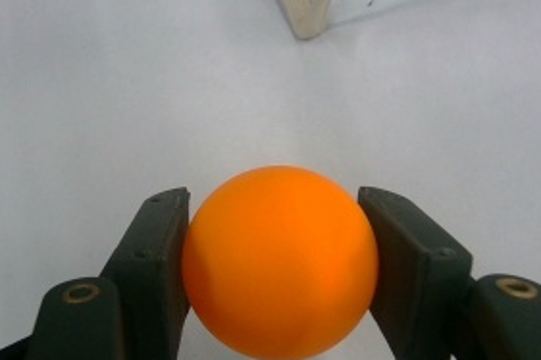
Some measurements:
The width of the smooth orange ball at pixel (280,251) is 1.7 inches.
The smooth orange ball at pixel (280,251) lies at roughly 3.3 inches from the camera.
